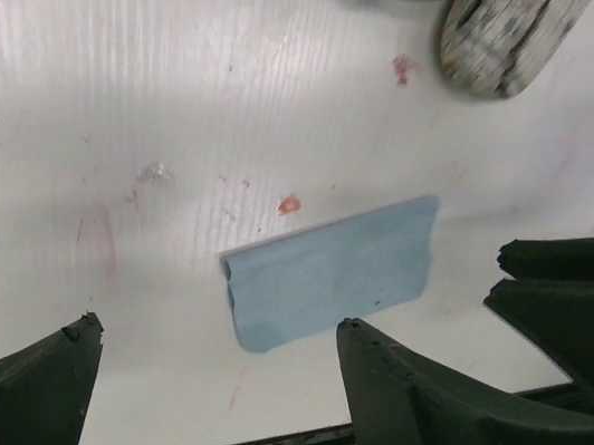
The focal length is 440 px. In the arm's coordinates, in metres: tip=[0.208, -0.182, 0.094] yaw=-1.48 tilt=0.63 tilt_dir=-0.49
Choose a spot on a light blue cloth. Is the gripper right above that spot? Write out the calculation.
Light blue cloth: pixel (356, 267)
Where the gripper would land: (167, 257)
Error right in the picture ≈ 0.115 m
Error up in the picture ≈ -0.020 m
Picture right, in the arm's axes = (cos(yaw), sin(yaw)) = (cos(-1.48), sin(-1.48)) = (0.091, -0.996)
Picture up, in the arm's axes = (-sin(yaw), cos(yaw)) = (0.996, 0.091)
Move = error right * picture right + error up * picture up = 0.115 * (0.091, -0.996) + (-0.020) * (0.996, 0.091) = (-0.009, -0.116) m
Goal = tip + move = (0.208, -0.182) + (-0.009, -0.116) = (0.199, -0.298) m
Length of the move = sqrt((-0.009)^2 + (-0.116)^2) = 0.116 m
Lined up (within 0.02 m)? 0.116 >= 0.02, so no
